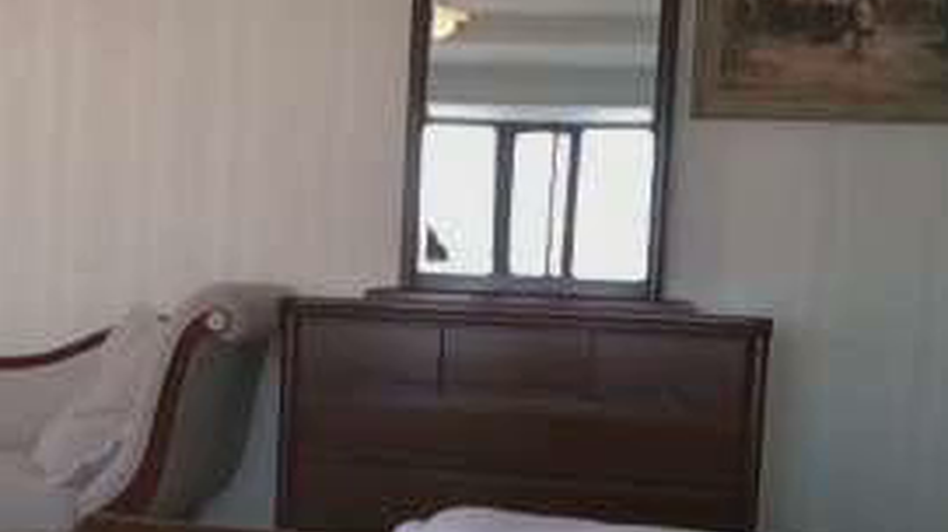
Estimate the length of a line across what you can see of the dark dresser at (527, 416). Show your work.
Physical size ~ 112.6 cm
Opposite edges: (281, 408), (760, 425)
Size in the image = sqrt((760 - 281)**2 + (425 - 408)**2) = 479 px
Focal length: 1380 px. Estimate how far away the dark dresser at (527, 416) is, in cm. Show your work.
Distance from the camera = focal length * physical size / size in the image = 1380 * 112.6 / 479 = 324.4 cm
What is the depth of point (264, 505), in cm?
373.2
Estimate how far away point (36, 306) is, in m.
3.96
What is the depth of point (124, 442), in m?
3.23
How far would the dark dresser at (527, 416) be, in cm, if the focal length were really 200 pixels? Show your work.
Distance from the camera = focal length * physical size / size in the image = 200 * 112.6 / 479 = 47.0 cm
